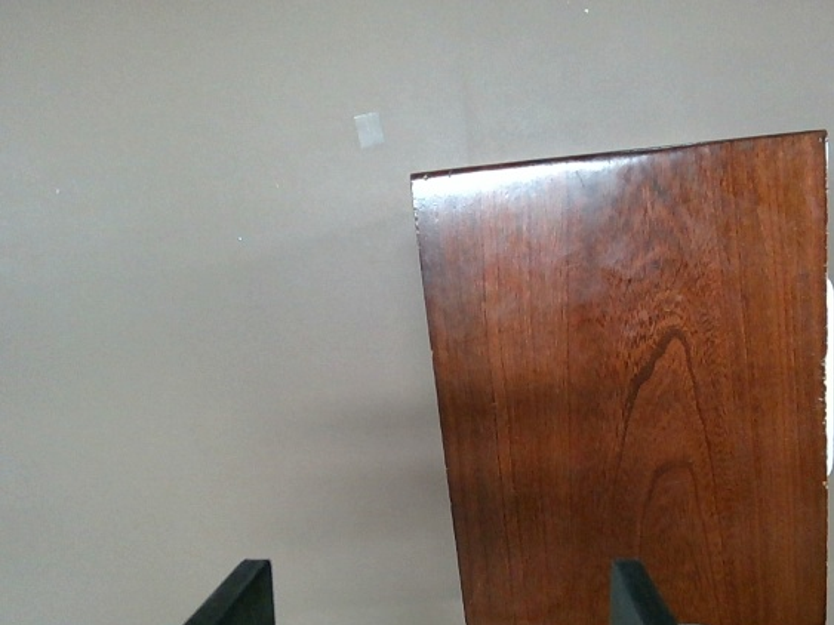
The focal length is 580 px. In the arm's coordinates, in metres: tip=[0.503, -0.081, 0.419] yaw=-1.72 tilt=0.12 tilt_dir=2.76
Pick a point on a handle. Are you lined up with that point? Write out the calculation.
Handle: pixel (830, 371)
Spot straight below the gripper: (471, 390)
Gap right in the image ≈ 0.234 m
Gap up in the image ≈ 0.008 m
Image right, in the arm's axes = (cos(yaw), sin(yaw)) = (cos(-1.72), sin(-1.72)) = (-0.149, -0.989)
Image up, in the arm's axes = (-sin(yaw), cos(yaw)) = (0.989, -0.149)
Move = gap right × image right + gap up × image up = 0.234 × (-0.149, -0.989) + 0.008 × (0.989, -0.149) = (-0.027, -0.233) m
Target = tip + move = (0.503, -0.081) + (-0.027, -0.233) = (0.476, -0.314) m
Length of the move = √((-0.027)² + (-0.233)²) = 0.235 m
Lined up (within 0.02 m)? 0.235 ≥ 0.02, so no
